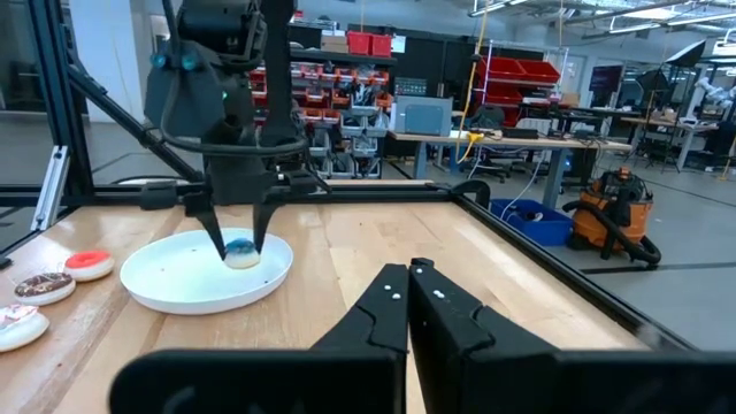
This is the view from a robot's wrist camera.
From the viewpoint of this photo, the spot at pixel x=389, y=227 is 64.8 centimeters away.
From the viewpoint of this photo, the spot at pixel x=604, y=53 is 462.8 centimeters away.
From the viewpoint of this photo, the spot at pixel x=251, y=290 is 39.3 centimeters away.
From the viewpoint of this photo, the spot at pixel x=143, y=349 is 33.2 centimeters away.
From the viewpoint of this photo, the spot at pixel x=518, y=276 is 49.9 centimeters away.
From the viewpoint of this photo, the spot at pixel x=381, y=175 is 254.4 centimeters away.
